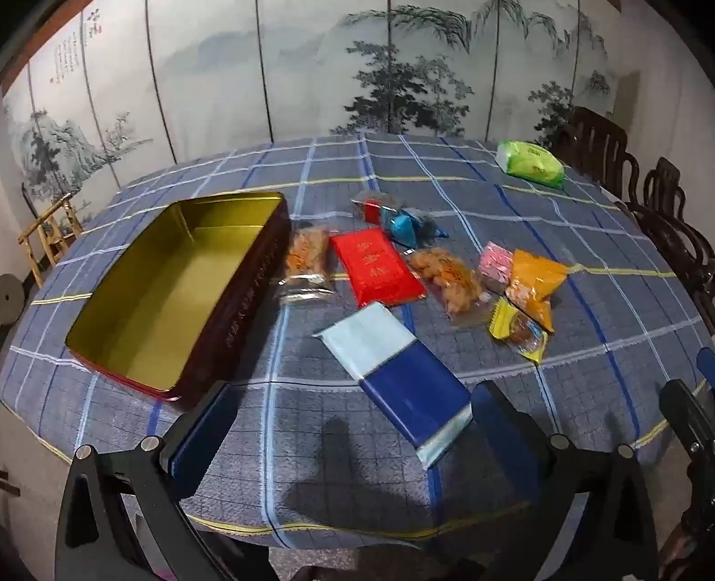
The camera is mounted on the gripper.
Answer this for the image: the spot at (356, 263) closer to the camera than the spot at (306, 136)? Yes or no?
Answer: yes
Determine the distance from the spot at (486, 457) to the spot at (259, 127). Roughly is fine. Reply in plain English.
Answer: Close to 126 centimeters.
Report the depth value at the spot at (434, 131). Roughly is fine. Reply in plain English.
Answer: I'd estimate 107 centimeters.
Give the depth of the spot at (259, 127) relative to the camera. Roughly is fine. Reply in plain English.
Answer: It's about 98 centimeters away.
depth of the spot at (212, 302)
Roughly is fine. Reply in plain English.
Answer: It's about 23 centimeters away.
